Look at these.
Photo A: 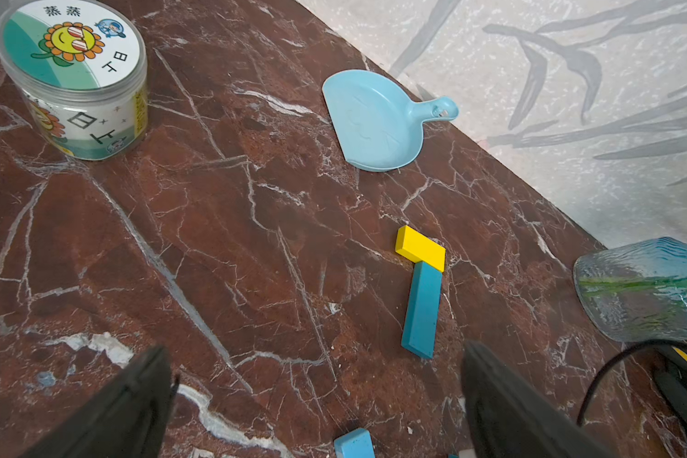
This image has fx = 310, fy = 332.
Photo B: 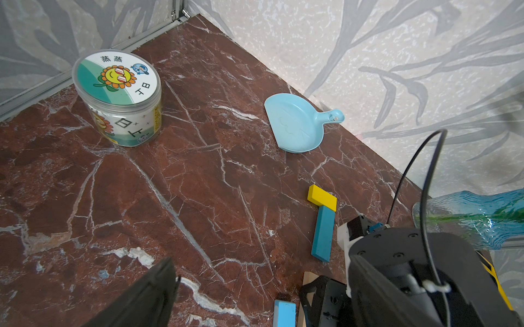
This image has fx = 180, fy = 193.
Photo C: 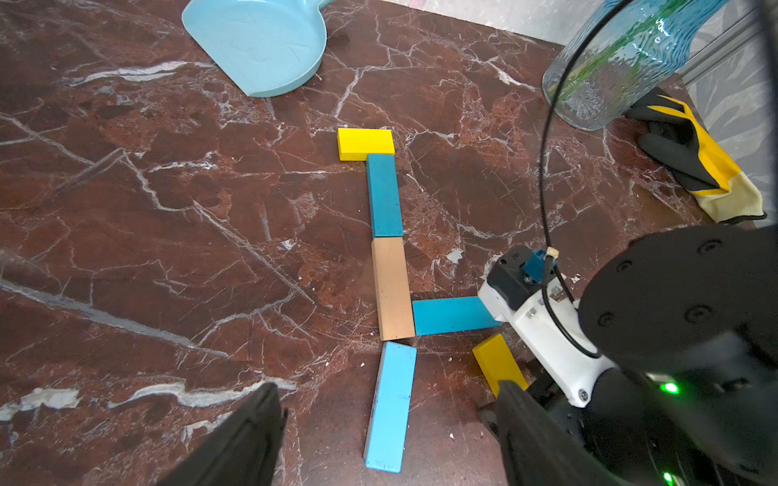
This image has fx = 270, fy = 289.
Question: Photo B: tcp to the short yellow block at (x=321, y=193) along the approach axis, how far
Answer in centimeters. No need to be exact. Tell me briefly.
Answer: Roughly 24 cm ahead of the tips.

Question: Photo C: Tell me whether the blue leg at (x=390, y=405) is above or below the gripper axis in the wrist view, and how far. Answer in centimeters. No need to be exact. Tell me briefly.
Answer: Target offset 13 cm down.

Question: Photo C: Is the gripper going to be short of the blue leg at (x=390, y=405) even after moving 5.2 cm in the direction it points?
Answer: yes

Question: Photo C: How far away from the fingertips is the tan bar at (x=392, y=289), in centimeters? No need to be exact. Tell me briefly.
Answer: Approximately 16 cm.

